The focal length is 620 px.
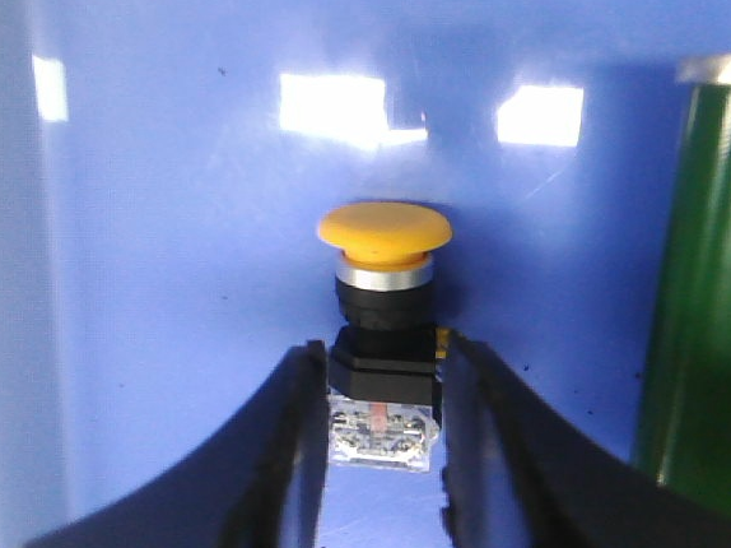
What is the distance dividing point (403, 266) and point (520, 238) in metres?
0.044

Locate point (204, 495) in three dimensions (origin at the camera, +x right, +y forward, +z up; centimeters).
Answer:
(-1.8, 7.4, -2.5)

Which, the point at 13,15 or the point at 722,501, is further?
the point at 13,15

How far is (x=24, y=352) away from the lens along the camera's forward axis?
8.75 inches

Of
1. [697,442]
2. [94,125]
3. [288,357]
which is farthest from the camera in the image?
[94,125]

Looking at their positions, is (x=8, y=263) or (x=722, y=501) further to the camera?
(x=8, y=263)

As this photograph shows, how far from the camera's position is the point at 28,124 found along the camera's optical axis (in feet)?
0.668

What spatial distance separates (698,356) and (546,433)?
0.068 m

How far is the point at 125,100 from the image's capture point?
0.658 ft

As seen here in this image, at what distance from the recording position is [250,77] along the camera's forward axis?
0.193m

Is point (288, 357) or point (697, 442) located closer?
point (288, 357)

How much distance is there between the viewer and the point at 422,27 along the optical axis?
181 mm

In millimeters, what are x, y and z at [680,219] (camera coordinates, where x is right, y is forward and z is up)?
(70, 136, 12)

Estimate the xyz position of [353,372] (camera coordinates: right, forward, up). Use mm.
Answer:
(-3, 182, -28)

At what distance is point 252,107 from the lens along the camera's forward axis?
0.643 feet

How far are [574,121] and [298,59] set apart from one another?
0.085 m

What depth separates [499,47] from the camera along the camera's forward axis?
179 mm

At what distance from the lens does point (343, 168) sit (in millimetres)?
198

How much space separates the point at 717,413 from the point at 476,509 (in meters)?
0.067

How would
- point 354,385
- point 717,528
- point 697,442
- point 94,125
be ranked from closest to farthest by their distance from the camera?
point 717,528 → point 697,442 → point 354,385 → point 94,125

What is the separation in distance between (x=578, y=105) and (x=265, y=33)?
3.79 inches

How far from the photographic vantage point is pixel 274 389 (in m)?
0.105

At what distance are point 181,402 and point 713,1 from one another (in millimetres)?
210
